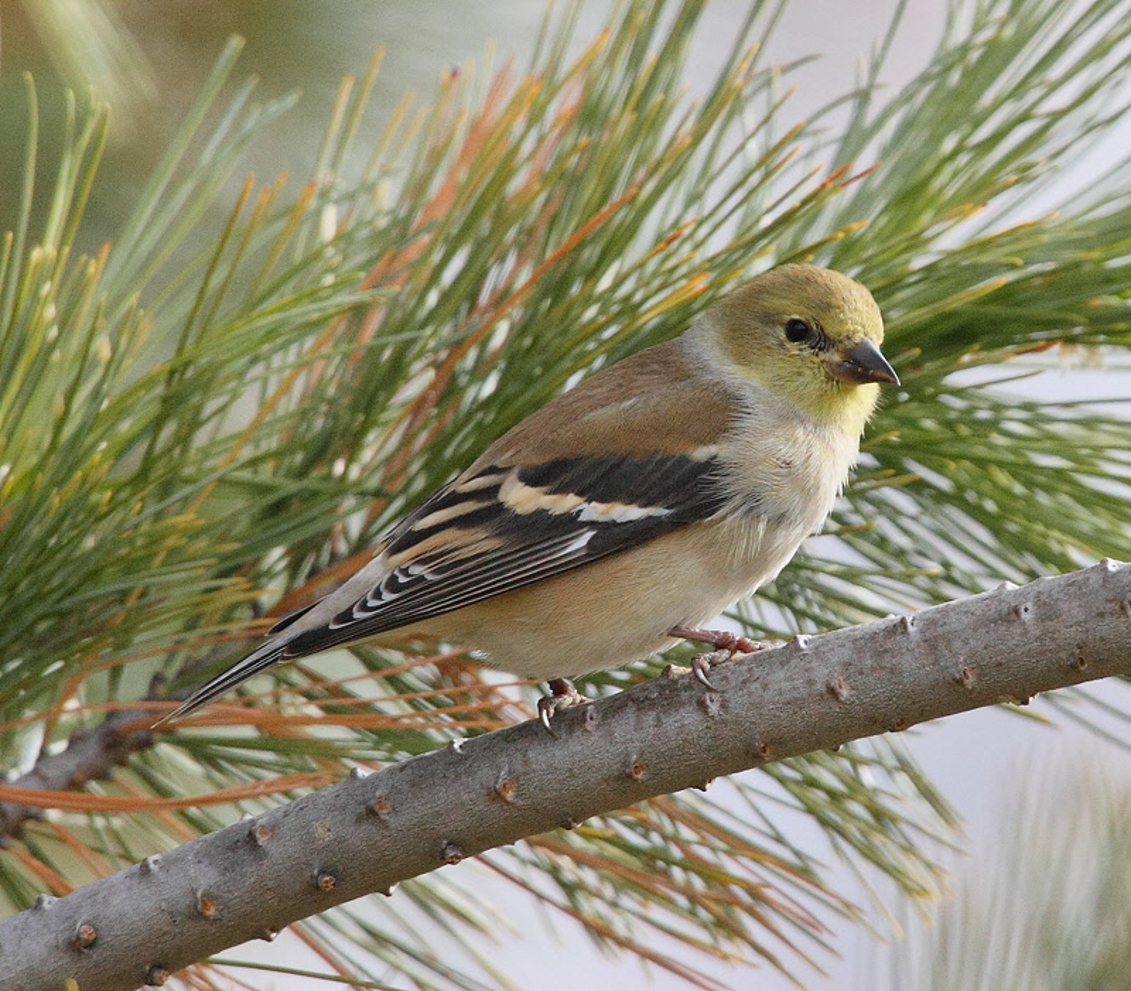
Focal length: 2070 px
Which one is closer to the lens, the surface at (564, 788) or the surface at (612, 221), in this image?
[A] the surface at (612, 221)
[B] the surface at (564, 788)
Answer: B
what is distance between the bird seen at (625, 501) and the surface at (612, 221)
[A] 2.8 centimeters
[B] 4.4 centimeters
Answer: B
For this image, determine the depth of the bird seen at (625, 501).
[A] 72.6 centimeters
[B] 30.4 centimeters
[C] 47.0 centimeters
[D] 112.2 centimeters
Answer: B
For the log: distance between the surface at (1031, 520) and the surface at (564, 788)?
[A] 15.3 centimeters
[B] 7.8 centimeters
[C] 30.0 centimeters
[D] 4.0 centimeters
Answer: B
